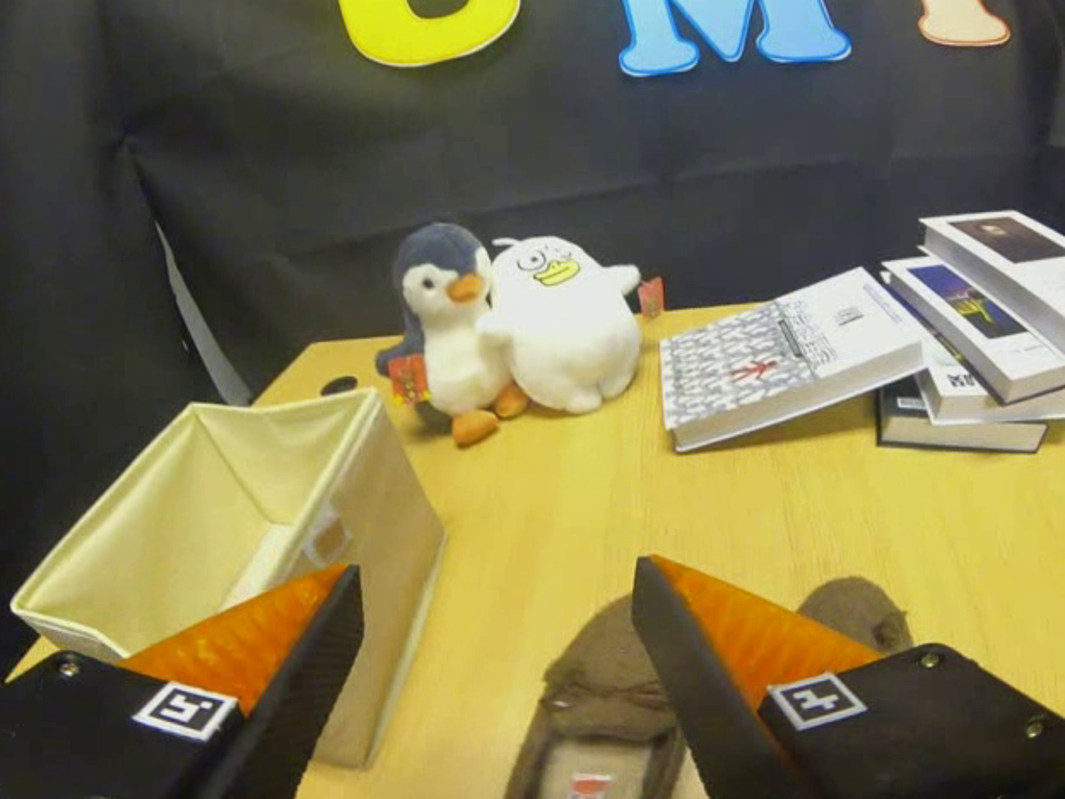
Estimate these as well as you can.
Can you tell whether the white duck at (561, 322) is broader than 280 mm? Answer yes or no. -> no
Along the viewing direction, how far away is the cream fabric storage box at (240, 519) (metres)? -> 0.455
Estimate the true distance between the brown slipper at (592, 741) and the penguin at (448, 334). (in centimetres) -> 42.6
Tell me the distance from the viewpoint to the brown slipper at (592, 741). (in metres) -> 0.249
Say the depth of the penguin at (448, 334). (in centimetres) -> 55.1
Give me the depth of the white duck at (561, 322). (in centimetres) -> 53.3
